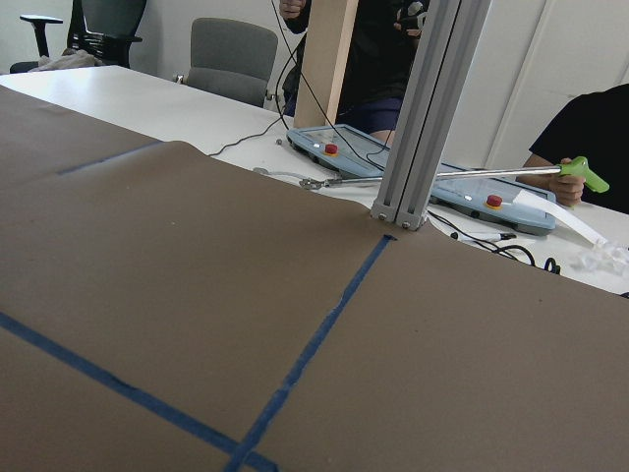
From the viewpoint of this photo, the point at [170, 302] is 40 cm away.
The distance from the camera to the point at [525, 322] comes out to 46 cm.
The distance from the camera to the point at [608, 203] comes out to 127 cm.
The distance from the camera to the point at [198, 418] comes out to 30 cm.
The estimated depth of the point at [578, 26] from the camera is 200 cm.
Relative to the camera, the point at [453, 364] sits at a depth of 39 cm.
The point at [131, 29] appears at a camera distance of 263 cm.
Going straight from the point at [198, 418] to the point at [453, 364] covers 22 cm.
